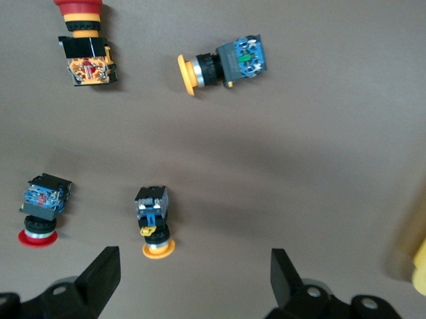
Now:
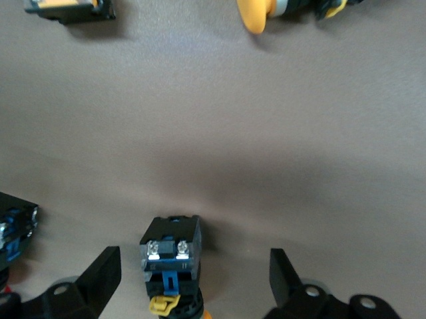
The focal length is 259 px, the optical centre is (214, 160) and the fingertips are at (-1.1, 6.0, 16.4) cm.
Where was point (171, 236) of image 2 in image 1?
[150, 196]
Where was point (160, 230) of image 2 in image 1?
[145, 193]
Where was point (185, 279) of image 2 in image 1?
[158, 218]
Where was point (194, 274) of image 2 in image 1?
[163, 215]
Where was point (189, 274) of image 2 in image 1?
[160, 215]
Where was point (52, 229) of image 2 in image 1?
[80, 196]
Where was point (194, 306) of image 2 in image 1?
[163, 233]
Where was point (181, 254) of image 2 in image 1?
[156, 205]
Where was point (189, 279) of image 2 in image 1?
[160, 218]
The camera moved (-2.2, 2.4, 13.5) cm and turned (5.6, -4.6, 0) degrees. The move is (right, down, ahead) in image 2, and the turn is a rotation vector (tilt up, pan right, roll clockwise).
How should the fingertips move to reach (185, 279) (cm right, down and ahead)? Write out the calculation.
In image 1: (158, 218)
Lens distortion: small
Corrected for the turn = (158, 218) rotated by (-5.6, 4.6, 0) degrees = (178, 244)
Parallax in y = 244 − 279 = -35 px
Pixels from centre = 244 − 160 = 84 px
Depth = (focal length × move down − pixels from centre × move ahead) / parallax = (259 × 2.4 − 84 × 13.5) / (-35) = (621.6 − 1134) / (-35) = -512.4 / (-35) = 14.6 cm
Right of the camera = (x − centre x) × depth / focal length = (185 − 214) × 14.6 / 259 = -1.6 cm
Down from the camera = (y − centre y) × depth / focal length = (279 − 160) × 14.6 / 259 = 6.7 cm
Offset = (right, down, depth) − fingertips = (-1.6, 6.7, 14.6) − (-1.1, 6.0, 16.4) = (-0.5, 0.7, -1.8) cm
Is that point where the fingertips would close? yes
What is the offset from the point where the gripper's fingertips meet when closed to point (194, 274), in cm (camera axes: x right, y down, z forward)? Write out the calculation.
In image 1: (163, 215)
Lens distortion: small
Corrected for the turn = (163, 215) rotated by (-5.6, 4.6, 0) degrees = (183, 241)
Parallax in y = 241 − 274 = -33 px
Pixels from centre = 241 − 160 = 81 px
Depth = (focal length × move down − pixels from centre × move ahead) / parallax = (259 × 2.4 − 81 × 13.5) / (-33) = (621.6 − 1093.5) / (-33) = -471.9 / (-33) = 14.3 cm
Right of the camera = (x − centre x) × depth / focal length = (194 − 214) × 14.3 / 259 = -1.1 cm
Down from the camera = (y − centre y) × depth / focal length = (274 − 160) × 14.3 / 259 = 6.3 cm
Offset = (right, down, depth) − fingertips = (-1.1, 6.3, 14.3) − (-1.1, 6.0, 16.4) = (0.0, 0.3, -2.1) cm
Is that point where the fingertips would close? yes
